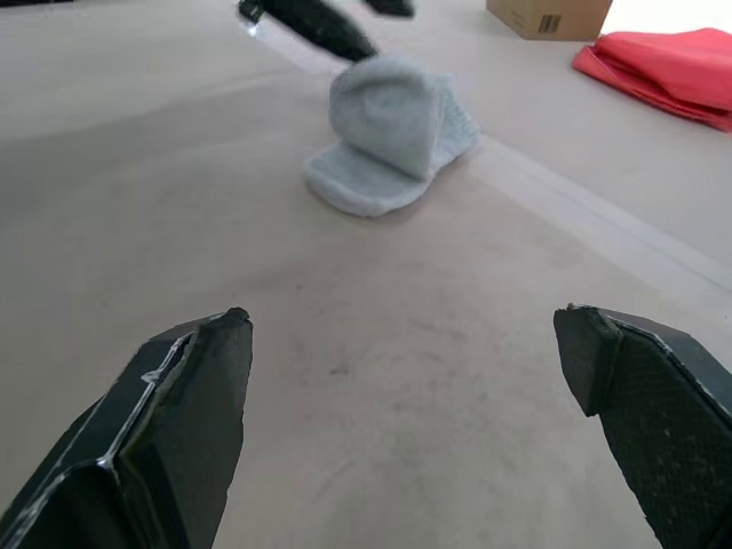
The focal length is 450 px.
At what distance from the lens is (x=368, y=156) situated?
0.291 m

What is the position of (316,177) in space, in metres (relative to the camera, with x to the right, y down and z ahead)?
(-0.030, -0.060, 0.278)

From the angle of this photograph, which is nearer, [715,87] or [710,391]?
[710,391]

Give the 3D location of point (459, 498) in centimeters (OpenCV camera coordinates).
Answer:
(3.2, 7.4, 14.8)

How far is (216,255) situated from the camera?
225mm

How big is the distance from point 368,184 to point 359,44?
0.280ft

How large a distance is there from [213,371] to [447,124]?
11.37 inches

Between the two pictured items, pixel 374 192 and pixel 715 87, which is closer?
pixel 374 192

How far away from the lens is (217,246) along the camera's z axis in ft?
0.753

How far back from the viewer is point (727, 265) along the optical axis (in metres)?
0.247

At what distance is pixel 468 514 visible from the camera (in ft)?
0.475

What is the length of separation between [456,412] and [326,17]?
0.235m

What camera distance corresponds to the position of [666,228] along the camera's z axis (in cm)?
26.9

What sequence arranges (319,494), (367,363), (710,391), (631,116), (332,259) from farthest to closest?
(631,116), (332,259), (367,363), (319,494), (710,391)

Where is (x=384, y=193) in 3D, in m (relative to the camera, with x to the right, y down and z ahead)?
(0.012, -0.048, 0.269)

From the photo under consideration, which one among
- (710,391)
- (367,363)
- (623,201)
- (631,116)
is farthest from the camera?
(631,116)

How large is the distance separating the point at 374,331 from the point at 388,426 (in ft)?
0.148

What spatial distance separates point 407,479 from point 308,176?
0.190 m

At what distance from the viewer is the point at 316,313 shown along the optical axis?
0.203 metres

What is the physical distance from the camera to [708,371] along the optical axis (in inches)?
2.58

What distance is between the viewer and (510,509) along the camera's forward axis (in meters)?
0.146

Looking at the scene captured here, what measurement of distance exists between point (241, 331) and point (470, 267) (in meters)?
0.162

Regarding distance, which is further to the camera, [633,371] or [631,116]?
[631,116]
